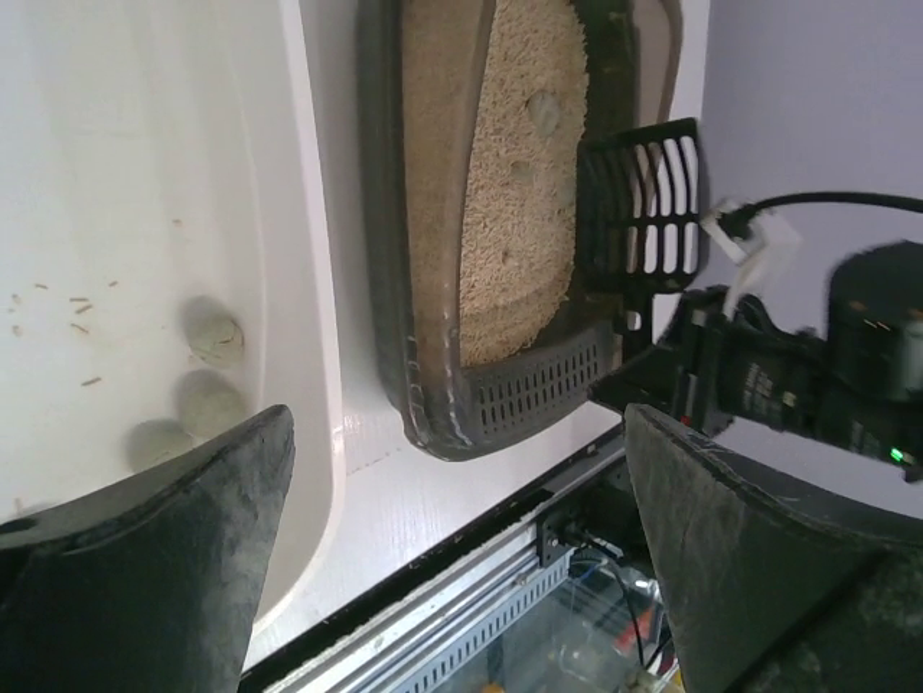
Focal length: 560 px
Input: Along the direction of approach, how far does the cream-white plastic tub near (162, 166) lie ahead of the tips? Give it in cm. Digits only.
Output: 17.5
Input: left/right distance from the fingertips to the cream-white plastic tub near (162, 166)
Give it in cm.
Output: 15.4 left
